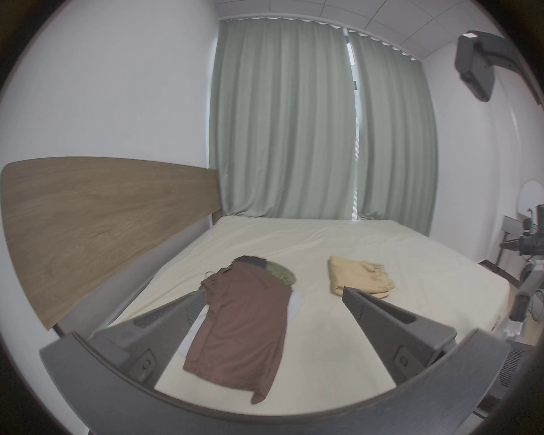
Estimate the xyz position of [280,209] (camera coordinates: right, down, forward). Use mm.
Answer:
(87, -79, 1508)

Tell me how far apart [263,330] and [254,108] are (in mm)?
1617

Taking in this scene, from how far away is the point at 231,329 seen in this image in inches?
11.87

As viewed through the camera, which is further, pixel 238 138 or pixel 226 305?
pixel 238 138

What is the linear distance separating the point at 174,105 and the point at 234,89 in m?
0.767

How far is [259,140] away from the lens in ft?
4.269

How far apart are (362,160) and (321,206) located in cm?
66.1

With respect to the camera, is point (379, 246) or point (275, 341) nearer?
point (275, 341)

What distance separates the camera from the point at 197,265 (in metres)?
0.587

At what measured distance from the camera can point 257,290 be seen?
423 mm

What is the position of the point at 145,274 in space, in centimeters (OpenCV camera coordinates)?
(-53.3, 24.1, 47.3)

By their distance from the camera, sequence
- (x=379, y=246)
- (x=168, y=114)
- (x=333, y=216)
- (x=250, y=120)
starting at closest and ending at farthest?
(x=168, y=114) < (x=379, y=246) < (x=250, y=120) < (x=333, y=216)

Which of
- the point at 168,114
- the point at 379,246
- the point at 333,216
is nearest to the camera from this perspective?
the point at 168,114

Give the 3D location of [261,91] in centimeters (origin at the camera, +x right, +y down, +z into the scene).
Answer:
(-10.7, -124.4, 117.5)

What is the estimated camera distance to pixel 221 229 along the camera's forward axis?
1.080 metres

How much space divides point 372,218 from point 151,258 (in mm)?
1957

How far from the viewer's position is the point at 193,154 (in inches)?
39.23

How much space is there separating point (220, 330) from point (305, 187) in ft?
4.469

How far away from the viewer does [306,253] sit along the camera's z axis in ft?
2.532

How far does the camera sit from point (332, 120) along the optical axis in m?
1.247

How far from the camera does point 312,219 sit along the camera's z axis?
1469mm

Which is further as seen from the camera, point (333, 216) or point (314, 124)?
point (333, 216)

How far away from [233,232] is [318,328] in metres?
0.837
